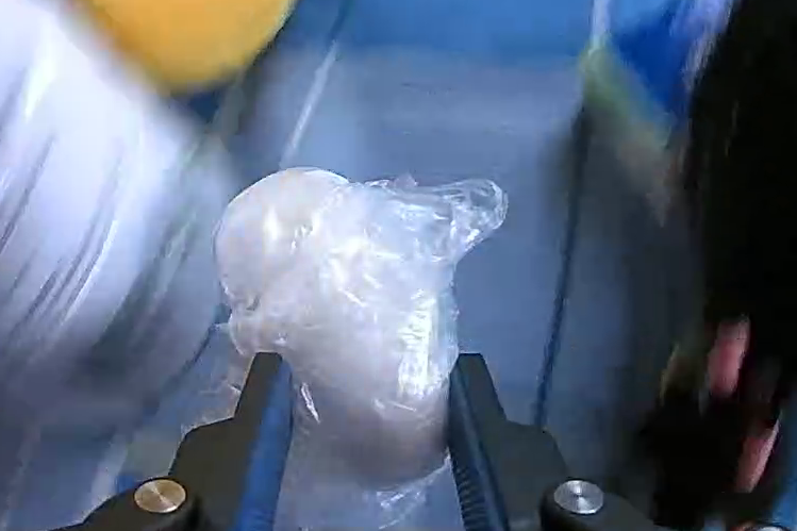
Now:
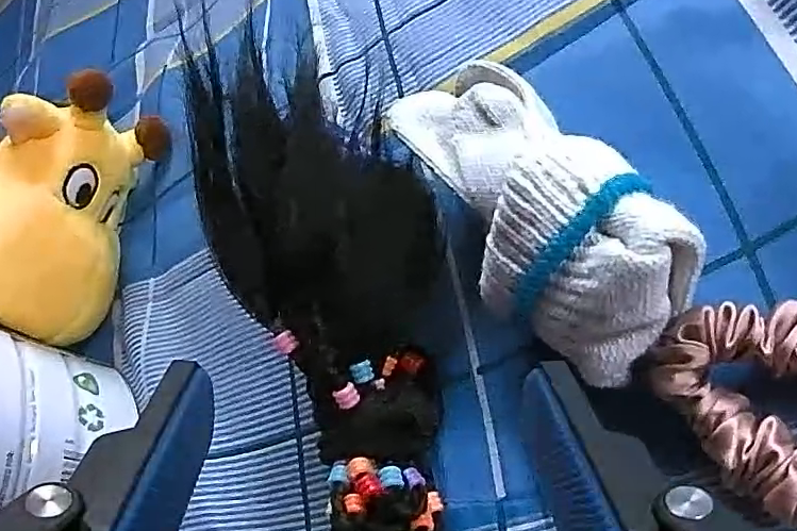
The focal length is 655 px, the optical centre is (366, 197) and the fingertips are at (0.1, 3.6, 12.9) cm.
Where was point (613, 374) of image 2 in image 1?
out of view
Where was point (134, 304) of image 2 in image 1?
[287, 84]
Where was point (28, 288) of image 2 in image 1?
out of view
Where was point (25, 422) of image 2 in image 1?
[98, 219]
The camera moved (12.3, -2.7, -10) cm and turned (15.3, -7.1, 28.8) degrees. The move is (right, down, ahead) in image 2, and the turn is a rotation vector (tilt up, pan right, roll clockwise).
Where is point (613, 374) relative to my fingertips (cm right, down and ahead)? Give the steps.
Match in image 1: out of view, so can't triangulate
Depth by eye ≈ 15.2 cm
Right of the camera ≈ 6.2 cm
Down from the camera ≈ 4.4 cm
From the fingertips = (right, down, depth) − fingertips = (6.2, 4.4, 15.2) − (0.1, 3.6, 12.9) = (6.1, 0.8, 2.3) cm
Between the fingers? no
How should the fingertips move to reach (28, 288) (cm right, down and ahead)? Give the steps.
Match in image 1: out of view, so can't triangulate
Depth by eye ≈ 29.1 cm
Right of the camera ≈ -16.7 cm
Down from the camera ≈ 4.5 cm
From the fingertips = (right, down, depth) − fingertips = (-16.7, 4.5, 29.1) − (0.1, 3.6, 12.9) = (-16.8, 0.9, 16.2) cm
Between the fingers? no
